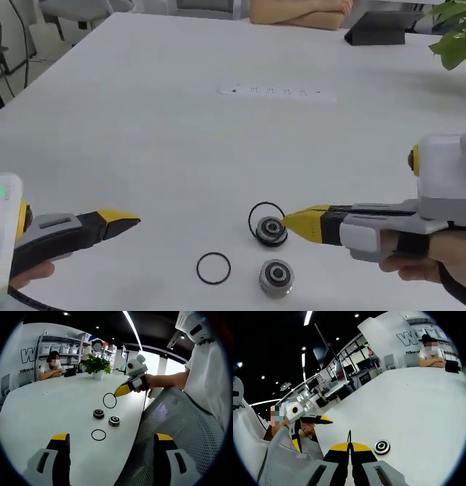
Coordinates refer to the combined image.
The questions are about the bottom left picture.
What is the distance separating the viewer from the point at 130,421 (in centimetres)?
29.3

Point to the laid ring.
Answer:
(93, 435)

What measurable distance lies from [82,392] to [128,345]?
5817mm

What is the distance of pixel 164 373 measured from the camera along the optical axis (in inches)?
179.21

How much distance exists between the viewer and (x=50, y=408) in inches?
10.14

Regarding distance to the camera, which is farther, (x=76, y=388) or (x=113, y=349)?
(x=113, y=349)

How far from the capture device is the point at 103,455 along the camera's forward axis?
151mm

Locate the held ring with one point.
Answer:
[103,401]

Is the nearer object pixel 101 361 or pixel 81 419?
pixel 81 419

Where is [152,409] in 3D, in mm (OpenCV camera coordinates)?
(172, 46, 320)

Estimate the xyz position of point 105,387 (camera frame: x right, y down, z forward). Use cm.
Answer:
(-8.2, -10.5, 65.6)

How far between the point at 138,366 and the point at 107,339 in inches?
199.66

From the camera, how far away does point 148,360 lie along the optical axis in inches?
189.64

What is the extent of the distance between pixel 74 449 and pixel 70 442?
0.95 inches

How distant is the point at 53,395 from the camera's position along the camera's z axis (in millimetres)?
369

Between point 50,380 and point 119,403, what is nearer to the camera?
point 119,403

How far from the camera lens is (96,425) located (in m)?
0.246

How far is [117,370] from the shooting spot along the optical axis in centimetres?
213.2

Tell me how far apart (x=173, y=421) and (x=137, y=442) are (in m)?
0.135
